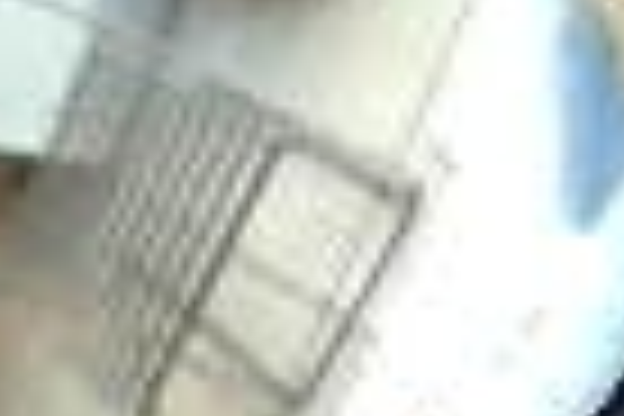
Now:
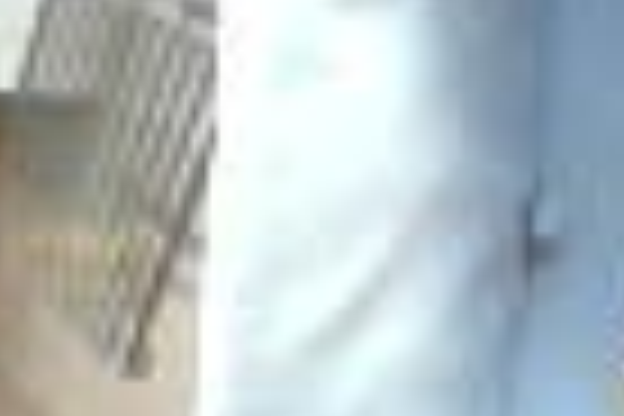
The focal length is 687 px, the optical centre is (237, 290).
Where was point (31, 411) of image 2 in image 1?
out of view
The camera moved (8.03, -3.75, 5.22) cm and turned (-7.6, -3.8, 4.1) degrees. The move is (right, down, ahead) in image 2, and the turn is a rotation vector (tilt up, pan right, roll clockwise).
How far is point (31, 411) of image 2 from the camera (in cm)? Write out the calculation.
Match in image 1: out of view, so can't triangulate
Depth ≈ 183.8 cm
